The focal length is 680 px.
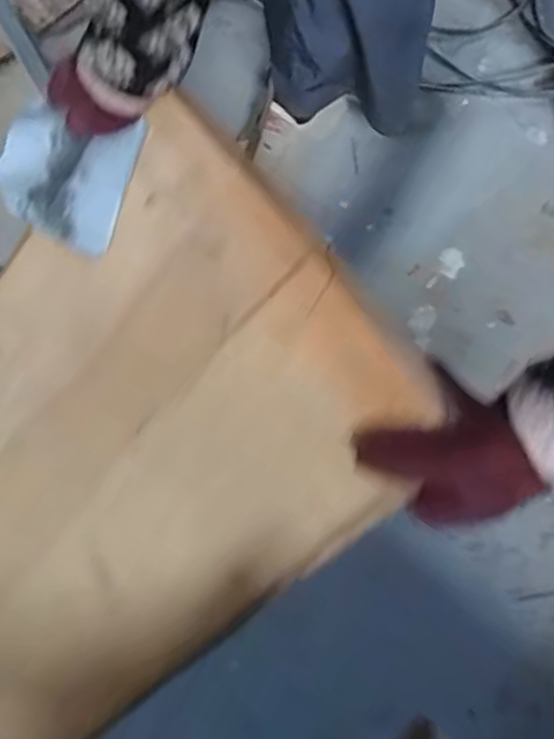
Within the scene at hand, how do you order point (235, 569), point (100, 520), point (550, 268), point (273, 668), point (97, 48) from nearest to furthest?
point (97, 48)
point (235, 569)
point (100, 520)
point (273, 668)
point (550, 268)

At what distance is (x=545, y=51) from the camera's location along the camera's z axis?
2.832 ft

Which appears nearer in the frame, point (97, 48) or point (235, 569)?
point (97, 48)

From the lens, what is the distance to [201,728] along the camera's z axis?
711 millimetres

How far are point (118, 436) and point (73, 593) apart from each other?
0.414 ft

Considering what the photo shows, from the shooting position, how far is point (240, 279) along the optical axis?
456mm

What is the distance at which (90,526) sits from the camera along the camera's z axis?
0.543m

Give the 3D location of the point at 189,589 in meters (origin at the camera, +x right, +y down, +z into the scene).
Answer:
(-0.060, 0.147, 0.486)

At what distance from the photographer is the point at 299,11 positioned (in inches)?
24.12

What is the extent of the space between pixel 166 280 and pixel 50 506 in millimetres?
225

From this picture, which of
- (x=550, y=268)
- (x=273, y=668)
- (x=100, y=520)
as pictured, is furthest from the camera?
(x=550, y=268)

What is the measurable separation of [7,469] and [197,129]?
1.134 ft

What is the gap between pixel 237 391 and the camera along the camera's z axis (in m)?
0.459

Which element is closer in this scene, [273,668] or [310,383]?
[310,383]

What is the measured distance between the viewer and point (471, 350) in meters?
0.774

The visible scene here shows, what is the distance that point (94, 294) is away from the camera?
0.531 m

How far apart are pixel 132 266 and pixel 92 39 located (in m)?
0.162

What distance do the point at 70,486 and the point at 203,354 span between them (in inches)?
7.04

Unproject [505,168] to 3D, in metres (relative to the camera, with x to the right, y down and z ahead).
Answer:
(0.293, -0.257, 0.843)

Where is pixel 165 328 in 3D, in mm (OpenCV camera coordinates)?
(-81, -31, 495)

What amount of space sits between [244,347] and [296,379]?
45mm

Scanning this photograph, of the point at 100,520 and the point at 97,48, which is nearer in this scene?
the point at 97,48

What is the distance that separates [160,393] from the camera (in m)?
0.505
